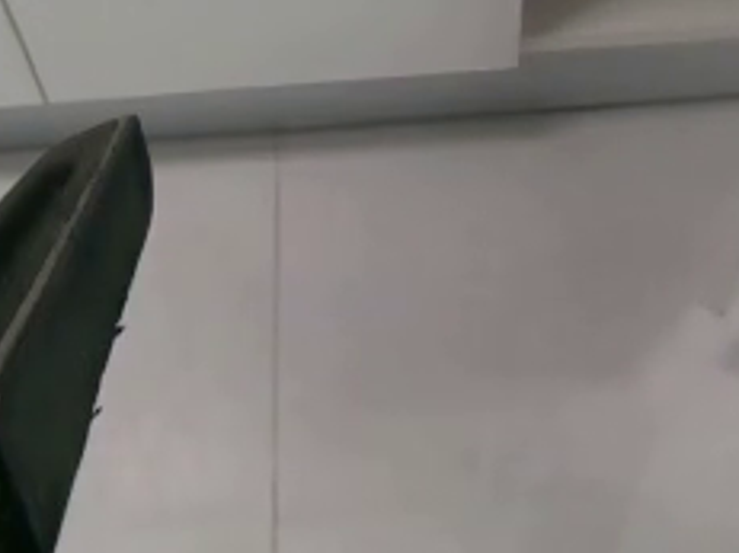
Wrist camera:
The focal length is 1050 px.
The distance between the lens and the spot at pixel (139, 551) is 730 millimetres.
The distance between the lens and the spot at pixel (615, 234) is 846 millimetres.
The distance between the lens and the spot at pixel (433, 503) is 732 millimetres.
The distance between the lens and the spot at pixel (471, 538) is 718 millimetres.
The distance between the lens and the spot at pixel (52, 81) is 809 millimetres.
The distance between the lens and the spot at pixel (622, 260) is 832 millimetres.
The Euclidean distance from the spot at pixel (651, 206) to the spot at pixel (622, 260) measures 62 millimetres.
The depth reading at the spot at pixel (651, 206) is 858 millimetres.
